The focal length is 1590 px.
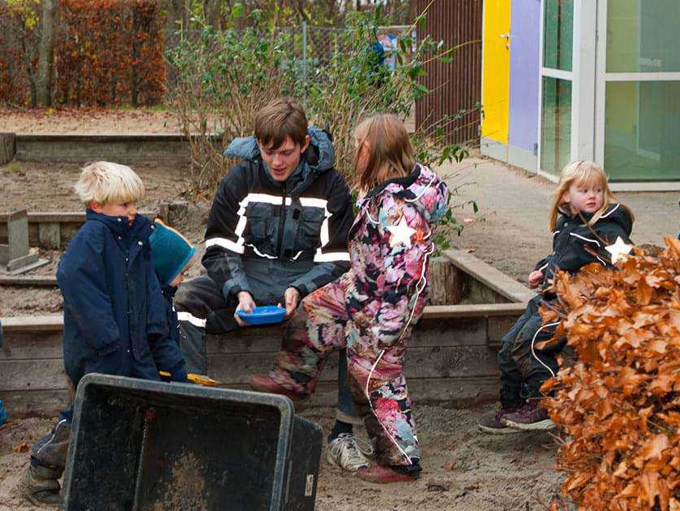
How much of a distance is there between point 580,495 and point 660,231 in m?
7.06

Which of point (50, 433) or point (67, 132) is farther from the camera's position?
point (67, 132)

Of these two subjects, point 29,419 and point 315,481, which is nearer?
point 315,481

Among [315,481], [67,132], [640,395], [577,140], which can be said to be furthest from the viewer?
[67,132]

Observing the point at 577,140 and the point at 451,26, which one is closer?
the point at 577,140

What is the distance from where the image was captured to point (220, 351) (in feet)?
22.7

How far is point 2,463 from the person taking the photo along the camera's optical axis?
250 inches

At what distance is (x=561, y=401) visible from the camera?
381cm

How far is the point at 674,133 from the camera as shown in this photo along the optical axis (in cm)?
1287

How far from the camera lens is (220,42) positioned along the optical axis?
12444 mm

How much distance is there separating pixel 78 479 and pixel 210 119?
35.8 ft

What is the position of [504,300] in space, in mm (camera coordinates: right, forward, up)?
(804, 7934, -218)

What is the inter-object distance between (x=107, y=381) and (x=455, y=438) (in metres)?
1.80

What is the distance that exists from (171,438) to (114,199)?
922mm

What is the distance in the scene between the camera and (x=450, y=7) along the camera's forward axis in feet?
56.6

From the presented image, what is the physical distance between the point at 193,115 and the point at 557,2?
4.73 meters

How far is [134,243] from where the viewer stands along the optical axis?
234 inches

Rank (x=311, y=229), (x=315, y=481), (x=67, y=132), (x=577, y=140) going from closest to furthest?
(x=315, y=481)
(x=311, y=229)
(x=577, y=140)
(x=67, y=132)

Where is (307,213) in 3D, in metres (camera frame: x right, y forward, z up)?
(-0.14, 6.60, 0.17)

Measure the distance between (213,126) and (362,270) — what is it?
870cm

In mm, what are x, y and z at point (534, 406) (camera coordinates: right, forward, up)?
(795, 6695, -621)

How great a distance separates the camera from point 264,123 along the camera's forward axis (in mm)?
6454

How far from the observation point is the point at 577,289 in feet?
13.3
